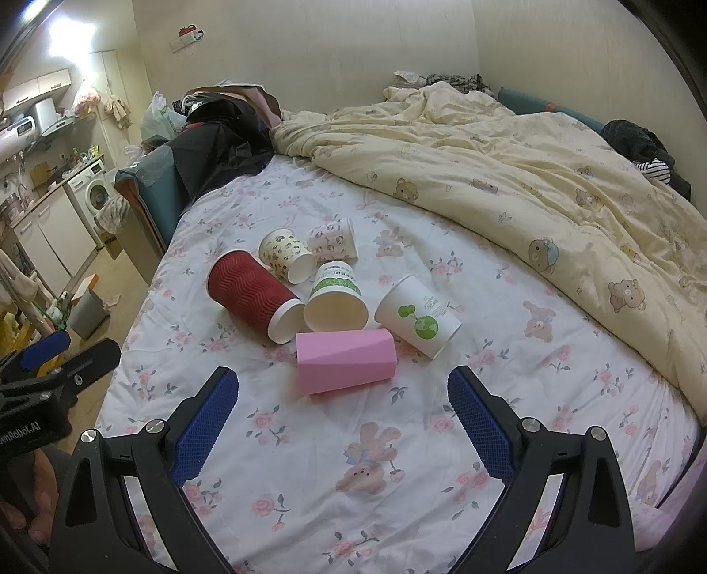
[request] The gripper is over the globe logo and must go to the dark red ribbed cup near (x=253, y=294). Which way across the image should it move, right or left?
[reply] left
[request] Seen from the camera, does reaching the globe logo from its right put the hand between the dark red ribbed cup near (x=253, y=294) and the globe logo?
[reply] no
